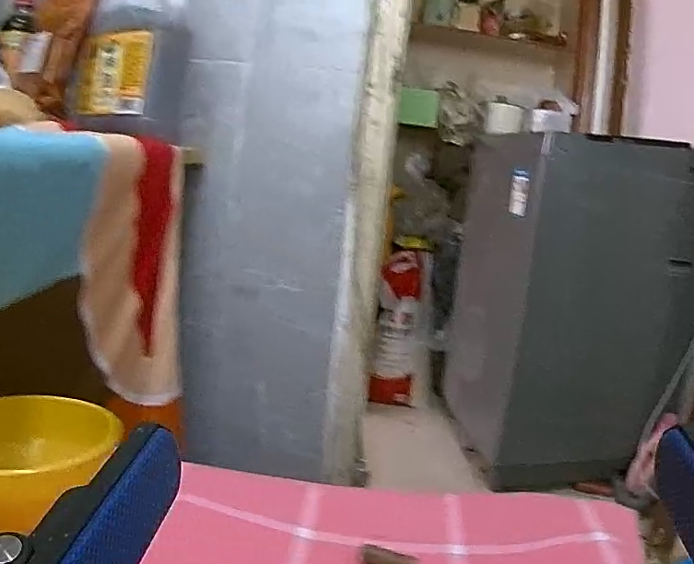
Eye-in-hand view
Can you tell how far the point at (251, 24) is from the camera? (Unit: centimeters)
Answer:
68.7 centimeters
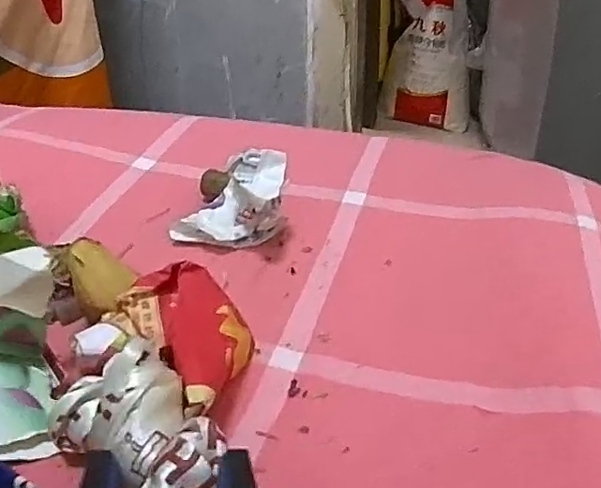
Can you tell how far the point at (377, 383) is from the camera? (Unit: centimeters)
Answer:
16.2 centimeters
